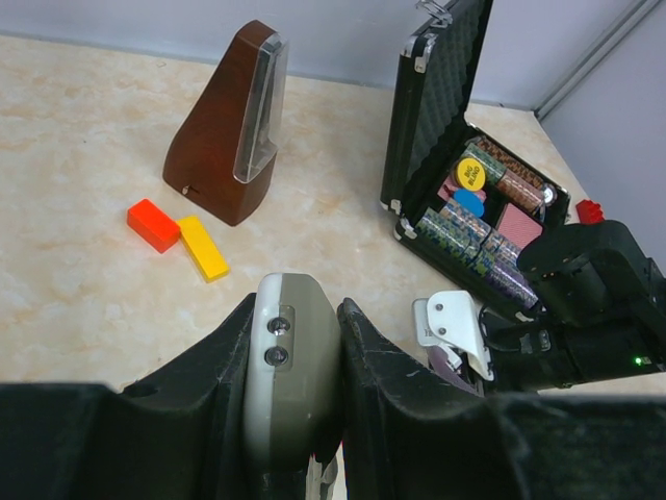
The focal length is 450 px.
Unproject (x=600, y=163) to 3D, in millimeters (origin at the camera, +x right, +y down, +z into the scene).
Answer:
(513, -167, 898)

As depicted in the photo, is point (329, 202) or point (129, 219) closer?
point (129, 219)

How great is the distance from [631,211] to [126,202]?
2.799ft

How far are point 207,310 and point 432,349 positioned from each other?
221mm

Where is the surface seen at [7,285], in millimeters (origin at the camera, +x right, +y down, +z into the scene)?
(-289, 32, 376)

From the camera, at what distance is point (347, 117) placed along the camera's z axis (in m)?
0.701

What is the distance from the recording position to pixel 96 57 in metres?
0.563

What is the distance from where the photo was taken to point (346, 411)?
0.101 meters

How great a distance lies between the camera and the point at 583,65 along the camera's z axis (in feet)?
2.977

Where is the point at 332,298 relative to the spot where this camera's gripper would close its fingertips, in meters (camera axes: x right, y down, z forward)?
(0.010, 0.035, 0.359)

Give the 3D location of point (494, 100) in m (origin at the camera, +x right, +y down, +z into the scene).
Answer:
(0.331, -0.307, 0.949)

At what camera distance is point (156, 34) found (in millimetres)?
614

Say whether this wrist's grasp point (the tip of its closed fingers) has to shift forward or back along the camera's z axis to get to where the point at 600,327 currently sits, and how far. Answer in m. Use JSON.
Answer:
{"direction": "forward", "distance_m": 0.194}

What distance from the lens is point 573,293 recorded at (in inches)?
12.82

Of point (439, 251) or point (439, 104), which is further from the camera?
point (439, 104)

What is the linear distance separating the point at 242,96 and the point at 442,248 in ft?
1.021

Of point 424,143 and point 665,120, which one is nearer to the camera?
point 424,143

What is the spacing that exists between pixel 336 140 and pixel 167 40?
28.2 centimetres

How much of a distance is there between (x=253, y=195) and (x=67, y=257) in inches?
7.83

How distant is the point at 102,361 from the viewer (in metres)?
0.376

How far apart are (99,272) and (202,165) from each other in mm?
149

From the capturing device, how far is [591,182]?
3.003 feet

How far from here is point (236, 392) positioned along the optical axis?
8.4 centimetres

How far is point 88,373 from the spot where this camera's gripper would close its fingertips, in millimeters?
306

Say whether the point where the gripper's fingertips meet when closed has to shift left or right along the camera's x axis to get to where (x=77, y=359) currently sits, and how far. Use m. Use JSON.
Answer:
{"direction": "left", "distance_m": 0.208}

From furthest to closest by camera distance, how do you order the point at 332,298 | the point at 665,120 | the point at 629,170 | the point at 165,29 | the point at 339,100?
the point at 629,170
the point at 665,120
the point at 339,100
the point at 165,29
the point at 332,298

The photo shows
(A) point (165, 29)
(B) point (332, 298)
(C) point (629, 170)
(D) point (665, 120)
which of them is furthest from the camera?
(C) point (629, 170)
